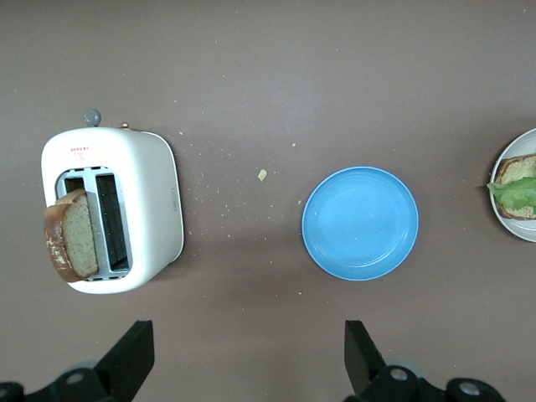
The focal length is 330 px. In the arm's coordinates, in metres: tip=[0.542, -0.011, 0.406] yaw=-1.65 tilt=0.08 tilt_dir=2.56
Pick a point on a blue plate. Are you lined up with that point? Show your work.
Blue plate: at (360, 224)
Going straight down, the gripper lands at: (274, 202)
Offset right in the image ≈ 0.151 m
Offset up in the image ≈ -0.040 m
Image right, in the arm's axes = (cos(yaw), sin(yaw)) = (cos(-1.65), sin(-1.65)) = (-0.079, -0.997)
Image up, in the arm's axes = (-sin(yaw), cos(yaw)) = (0.997, -0.079)
Move = offset right × image right + offset up × image up = 0.151 × (-0.079, -0.997) + (-0.040) × (0.997, -0.079) = (-0.052, -0.147) m
New position = tip + move = (0.542, -0.011) + (-0.052, -0.147) = (0.490, -0.158) m
Length of the move = √((-0.052)² + (-0.147)²) = 0.156 m
Lined up (within 0.02 m)? 0.156 ≥ 0.02, so no
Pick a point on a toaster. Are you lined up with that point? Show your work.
Toaster: at (126, 169)
Going straight down, the gripper lands at: (274, 202)
Offset right in the image ≈ -0.182 m
Offset up in the image ≈ 0.070 m
Image right, in the arm's axes = (cos(yaw), sin(yaw)) = (cos(-1.65), sin(-1.65)) = (-0.079, -0.997)
Image up, in the arm's axes = (-sin(yaw), cos(yaw)) = (0.997, -0.079)
Move = offset right × image right + offset up × image up = -0.182 × (-0.079, -0.997) + 0.070 × (0.997, -0.079) = (0.084, 0.176) m
New position = tip + move = (0.542, -0.011) + (0.084, 0.176) = (0.626, 0.165) m
Length of the move = √(0.084² + 0.176²) = 0.195 m
Lined up (within 0.02 m)? 0.195 ≥ 0.02, so no
